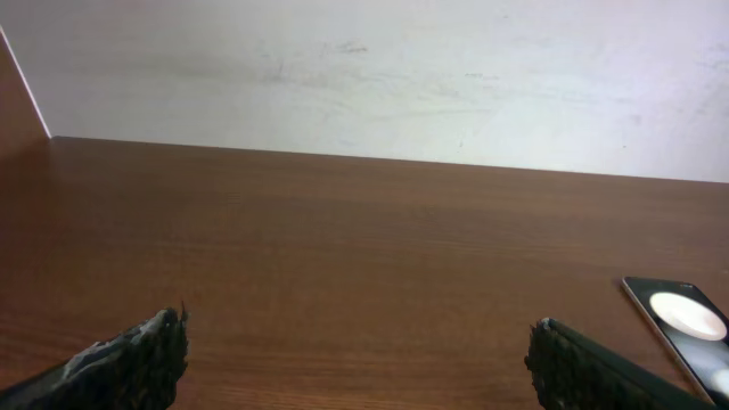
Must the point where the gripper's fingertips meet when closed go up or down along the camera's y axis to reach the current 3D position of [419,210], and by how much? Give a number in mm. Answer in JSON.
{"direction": "up", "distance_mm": 28}

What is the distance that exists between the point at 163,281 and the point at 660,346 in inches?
17.53

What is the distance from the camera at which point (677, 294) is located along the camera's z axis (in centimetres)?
36.5

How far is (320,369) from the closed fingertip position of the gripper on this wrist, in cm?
20.5

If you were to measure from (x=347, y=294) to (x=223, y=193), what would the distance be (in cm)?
25.1

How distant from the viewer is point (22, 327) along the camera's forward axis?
292 mm

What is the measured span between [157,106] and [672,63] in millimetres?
786

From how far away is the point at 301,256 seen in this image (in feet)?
1.284

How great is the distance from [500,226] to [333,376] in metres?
0.292

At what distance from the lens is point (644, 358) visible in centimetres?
30.2

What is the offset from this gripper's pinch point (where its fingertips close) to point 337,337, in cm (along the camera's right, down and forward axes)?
(-2.2, 7.4, 20.7)

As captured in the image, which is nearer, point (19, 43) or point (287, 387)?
point (287, 387)

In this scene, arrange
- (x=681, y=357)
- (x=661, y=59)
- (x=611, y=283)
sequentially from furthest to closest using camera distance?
1. (x=661, y=59)
2. (x=611, y=283)
3. (x=681, y=357)

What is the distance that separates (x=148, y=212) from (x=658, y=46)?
2.378 ft

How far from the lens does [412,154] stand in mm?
622

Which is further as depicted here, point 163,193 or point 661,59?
point 661,59

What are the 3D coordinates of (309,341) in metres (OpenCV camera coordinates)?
(-0.045, 0.110, 0.299)

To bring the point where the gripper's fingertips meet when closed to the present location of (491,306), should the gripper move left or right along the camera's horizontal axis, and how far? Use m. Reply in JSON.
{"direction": "right", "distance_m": 0.119}

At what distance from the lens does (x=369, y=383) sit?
0.269 metres

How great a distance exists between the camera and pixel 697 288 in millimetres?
372

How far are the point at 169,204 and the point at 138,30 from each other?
0.277 metres

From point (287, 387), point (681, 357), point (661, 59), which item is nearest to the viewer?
point (287, 387)

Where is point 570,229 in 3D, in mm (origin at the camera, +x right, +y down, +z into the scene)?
(260, 30, 467)

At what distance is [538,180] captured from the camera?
1.942 ft

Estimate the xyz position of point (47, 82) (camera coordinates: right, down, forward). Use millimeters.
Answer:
(-501, -194, 577)

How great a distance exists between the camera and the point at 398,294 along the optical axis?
1.149ft
